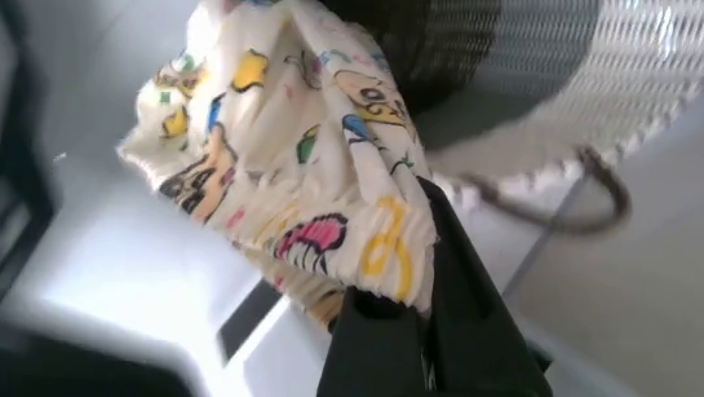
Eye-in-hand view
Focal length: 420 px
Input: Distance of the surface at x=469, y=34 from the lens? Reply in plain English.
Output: The range from the camera to the surface at x=469, y=34 is 64.5 centimetres.
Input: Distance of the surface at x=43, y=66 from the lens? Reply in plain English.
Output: The range from the camera to the surface at x=43, y=66 is 54.5 centimetres.
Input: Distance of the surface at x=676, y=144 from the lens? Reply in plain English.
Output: The range from the camera to the surface at x=676, y=144 is 94.6 centimetres.
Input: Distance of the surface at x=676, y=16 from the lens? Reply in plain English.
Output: The range from the camera to the surface at x=676, y=16 is 43.9 centimetres.
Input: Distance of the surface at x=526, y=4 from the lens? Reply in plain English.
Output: The range from the camera to the surface at x=526, y=4 is 57.1 centimetres.
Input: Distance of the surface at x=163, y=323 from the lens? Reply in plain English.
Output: The range from the camera to the surface at x=163, y=323 is 71.9 centimetres.
